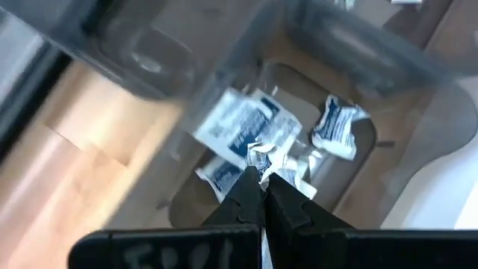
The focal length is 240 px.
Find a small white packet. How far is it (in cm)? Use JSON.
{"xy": [332, 137], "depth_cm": 20.0}
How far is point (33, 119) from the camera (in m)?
0.215
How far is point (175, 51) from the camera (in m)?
0.213
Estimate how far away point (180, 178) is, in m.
0.206
